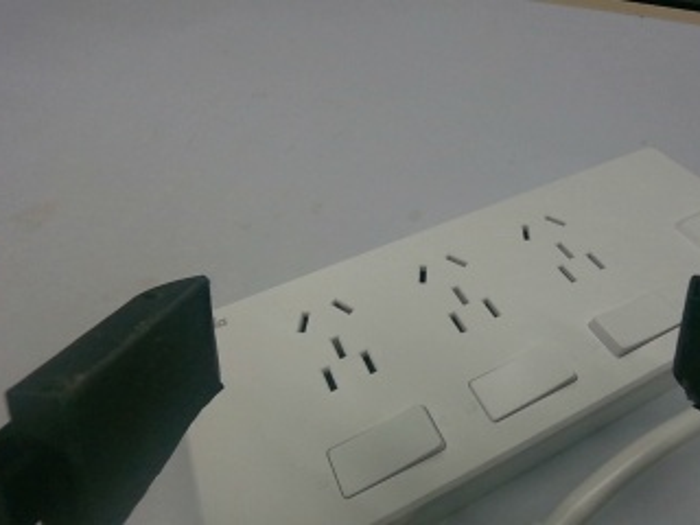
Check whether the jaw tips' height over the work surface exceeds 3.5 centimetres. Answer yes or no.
yes

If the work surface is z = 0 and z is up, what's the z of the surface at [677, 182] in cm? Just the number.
2.5

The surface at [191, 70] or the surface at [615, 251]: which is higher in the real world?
surface at [615, 251]

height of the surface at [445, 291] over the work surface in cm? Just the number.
2.4

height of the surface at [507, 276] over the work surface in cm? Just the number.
2.4

